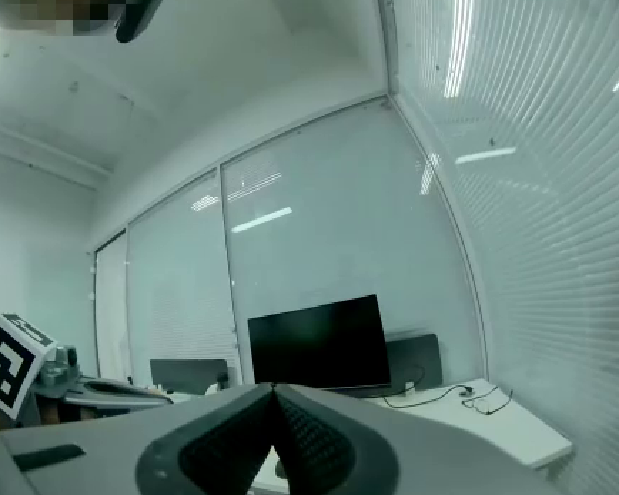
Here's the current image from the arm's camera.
camera to the surface at (291, 167) distance pls
(Unit: inches) Reply in plain English.
Close to 52.9 inches.

Measure how far the surface at (411, 311) and the surface at (291, 167) are from each other. (Unit: inches) Reply in plain English.
Best guess: 41.6 inches.

How far is the surface at (394, 266) located from the surface at (447, 408)? (Unit: inches) Reply in plain English.
~25.2 inches

Find the distance between the surface at (394, 266) and the camera. (Unit: inches) Reply in plain English.
About 40.2 inches from the camera.

Is the surface at (187, 236) nearer to the point the photo was taken from than the surface at (447, 408)? Reply YES or NO.
NO

The surface at (131, 341) and the surface at (187, 236): distance? (Unit: inches) Reply in plain English.
The distance is about 44.9 inches.

